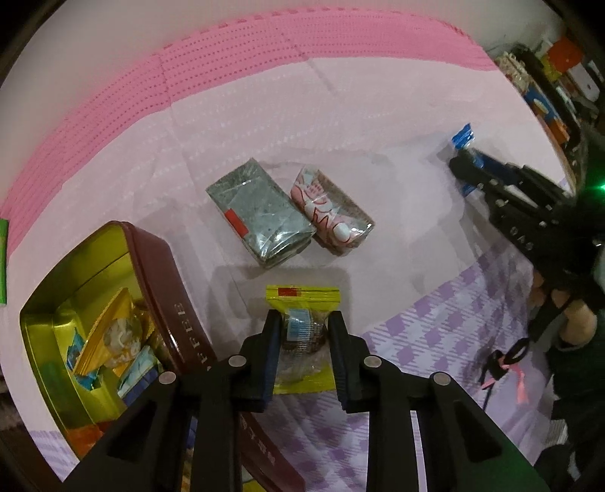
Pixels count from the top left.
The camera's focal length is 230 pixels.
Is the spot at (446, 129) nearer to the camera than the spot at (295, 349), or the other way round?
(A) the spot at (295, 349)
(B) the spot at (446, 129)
A
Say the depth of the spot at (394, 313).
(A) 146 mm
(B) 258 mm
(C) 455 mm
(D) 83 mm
A
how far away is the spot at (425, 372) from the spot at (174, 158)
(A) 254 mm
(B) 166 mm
A
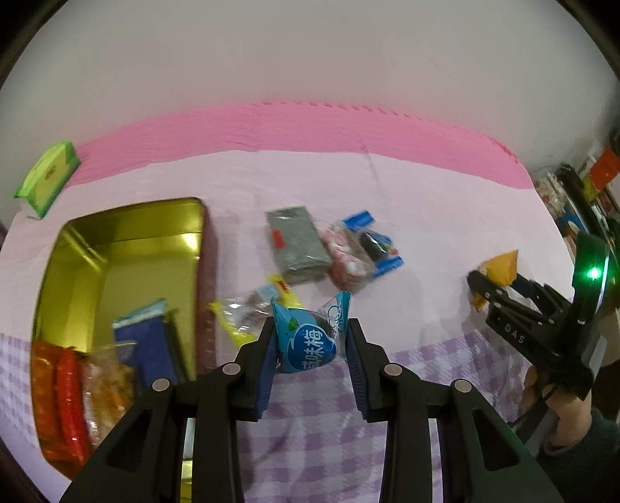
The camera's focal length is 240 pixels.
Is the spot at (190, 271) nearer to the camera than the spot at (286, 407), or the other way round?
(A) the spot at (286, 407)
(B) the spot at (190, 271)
A
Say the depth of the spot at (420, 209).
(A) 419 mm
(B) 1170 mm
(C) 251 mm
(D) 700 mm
C
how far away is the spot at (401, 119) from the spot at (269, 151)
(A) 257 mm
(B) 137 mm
A
